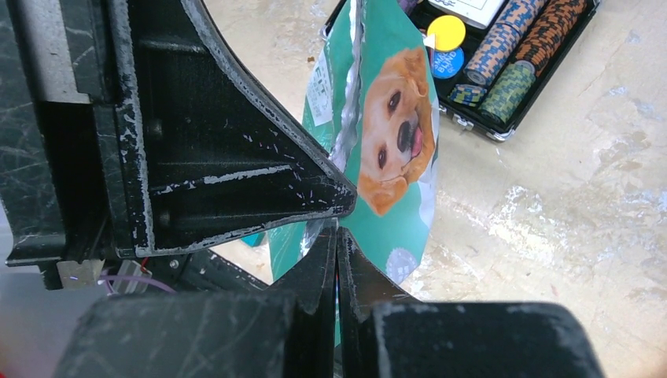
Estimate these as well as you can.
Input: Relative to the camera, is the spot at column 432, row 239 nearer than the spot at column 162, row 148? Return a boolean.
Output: False
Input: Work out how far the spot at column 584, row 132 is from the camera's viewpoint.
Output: 17.2 inches.
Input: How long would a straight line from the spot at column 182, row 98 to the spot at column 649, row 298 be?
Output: 21.6 inches.
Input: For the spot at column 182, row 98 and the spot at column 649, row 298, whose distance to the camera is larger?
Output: The spot at column 649, row 298.
